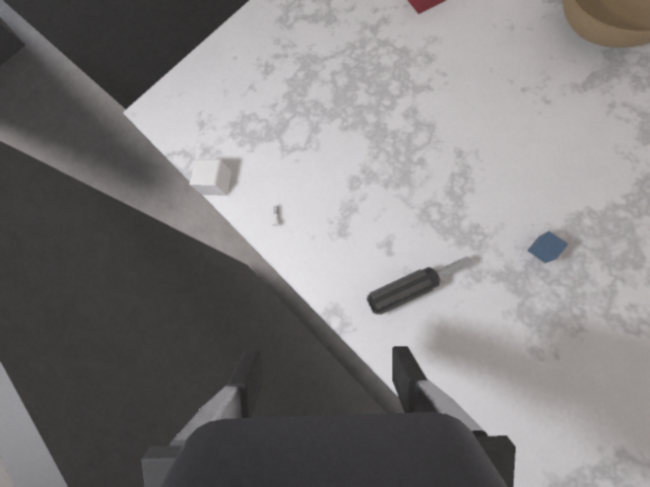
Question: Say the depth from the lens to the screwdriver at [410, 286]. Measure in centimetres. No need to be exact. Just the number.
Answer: 28

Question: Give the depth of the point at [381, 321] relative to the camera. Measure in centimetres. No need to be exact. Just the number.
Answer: 30

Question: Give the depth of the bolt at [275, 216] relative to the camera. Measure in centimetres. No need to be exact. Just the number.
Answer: 33

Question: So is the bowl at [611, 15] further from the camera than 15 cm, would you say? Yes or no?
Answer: yes

